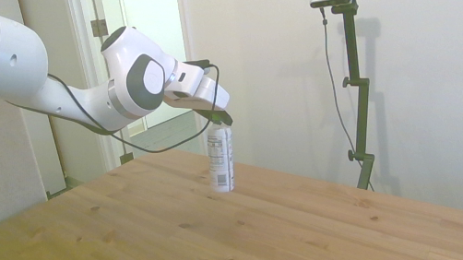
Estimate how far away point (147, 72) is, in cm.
65.7
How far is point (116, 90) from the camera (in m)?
0.649
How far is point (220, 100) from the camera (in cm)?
75.7
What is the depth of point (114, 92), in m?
0.652
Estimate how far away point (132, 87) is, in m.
0.636
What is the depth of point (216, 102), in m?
0.750
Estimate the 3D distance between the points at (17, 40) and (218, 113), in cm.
46.6
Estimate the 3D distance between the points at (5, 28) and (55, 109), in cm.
19.0
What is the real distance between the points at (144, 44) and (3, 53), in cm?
27.9
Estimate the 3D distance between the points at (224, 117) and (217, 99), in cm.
12.5
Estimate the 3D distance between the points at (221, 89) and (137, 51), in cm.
18.8
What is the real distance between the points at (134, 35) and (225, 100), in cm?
22.5
